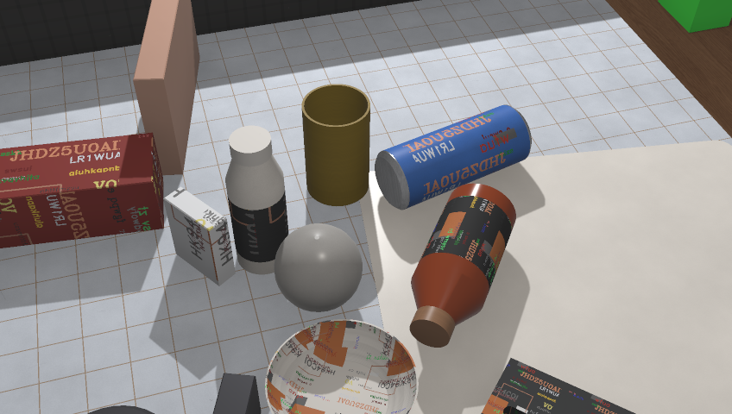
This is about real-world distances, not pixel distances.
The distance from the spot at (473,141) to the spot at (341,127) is 12.1 cm.
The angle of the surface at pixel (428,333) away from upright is 0 degrees.
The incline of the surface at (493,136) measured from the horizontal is 35 degrees.
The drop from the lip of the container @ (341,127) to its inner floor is 8.6 cm.
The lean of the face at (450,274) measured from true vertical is 59 degrees.
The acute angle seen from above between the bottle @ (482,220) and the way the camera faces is 21 degrees.
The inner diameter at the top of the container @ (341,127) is 5.2 cm.
